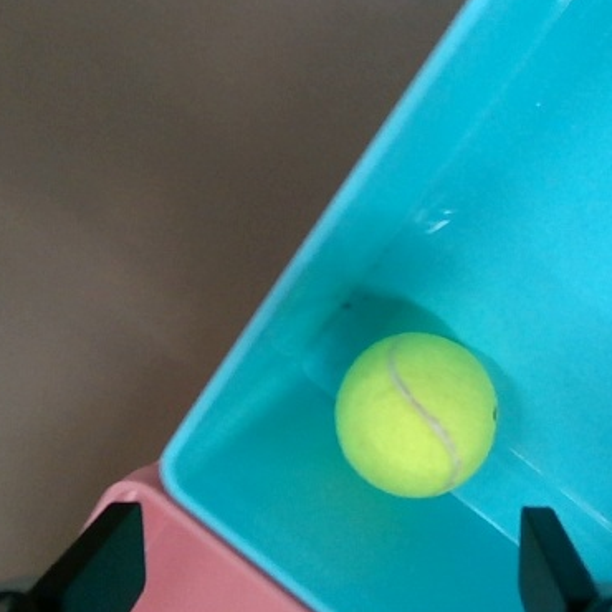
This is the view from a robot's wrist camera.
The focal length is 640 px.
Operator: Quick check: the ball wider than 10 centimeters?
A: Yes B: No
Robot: B
